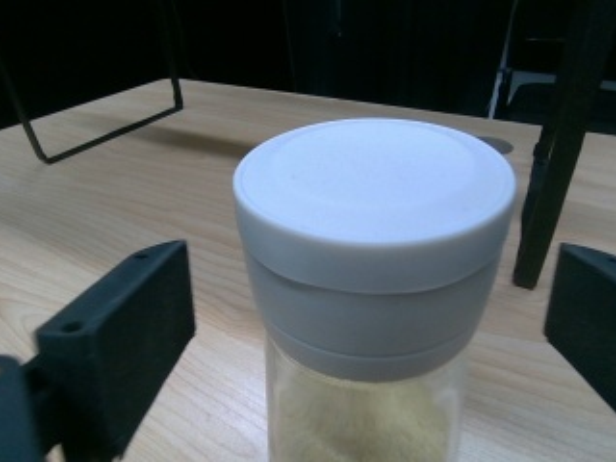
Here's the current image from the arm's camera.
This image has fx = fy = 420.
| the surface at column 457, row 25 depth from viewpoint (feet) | 6 |
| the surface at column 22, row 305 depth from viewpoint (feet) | 1 |
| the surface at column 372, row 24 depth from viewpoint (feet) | 7 |
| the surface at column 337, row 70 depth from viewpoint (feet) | 7 |
